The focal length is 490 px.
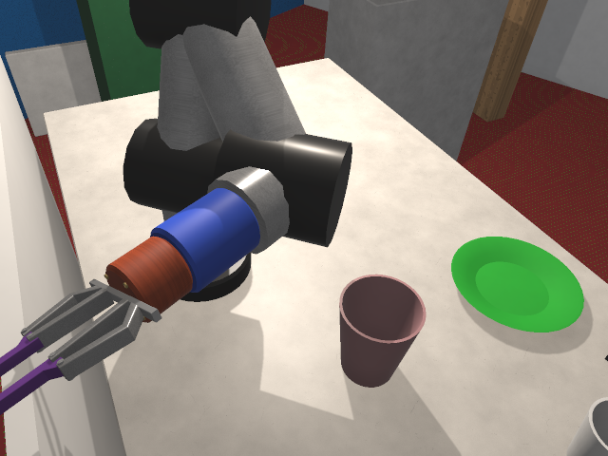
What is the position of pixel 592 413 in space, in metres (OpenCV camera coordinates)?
(0.274, 0.177, 0.487)

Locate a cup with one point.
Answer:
[380,319]

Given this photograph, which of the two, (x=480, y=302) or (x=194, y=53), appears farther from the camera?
(x=480, y=302)

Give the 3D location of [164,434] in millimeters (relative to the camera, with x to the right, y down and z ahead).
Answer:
(-148, 220, 517)

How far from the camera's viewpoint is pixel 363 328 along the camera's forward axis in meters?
0.601

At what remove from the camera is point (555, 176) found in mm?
2429

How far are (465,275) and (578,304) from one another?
0.459 ft

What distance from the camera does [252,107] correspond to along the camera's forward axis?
1.545 ft

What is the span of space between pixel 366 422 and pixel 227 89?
1.248 ft

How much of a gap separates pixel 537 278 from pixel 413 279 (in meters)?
0.173

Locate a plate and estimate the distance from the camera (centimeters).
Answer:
(517, 284), 70.0 centimeters

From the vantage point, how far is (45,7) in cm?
238.8

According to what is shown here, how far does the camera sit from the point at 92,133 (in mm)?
925

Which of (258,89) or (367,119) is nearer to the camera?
(258,89)

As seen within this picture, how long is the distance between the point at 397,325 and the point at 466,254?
0.677 feet

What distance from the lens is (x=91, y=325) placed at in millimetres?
352

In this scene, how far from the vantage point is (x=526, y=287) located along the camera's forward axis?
2.286 feet

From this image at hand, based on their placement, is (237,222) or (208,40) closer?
(237,222)

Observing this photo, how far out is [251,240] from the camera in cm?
44.1
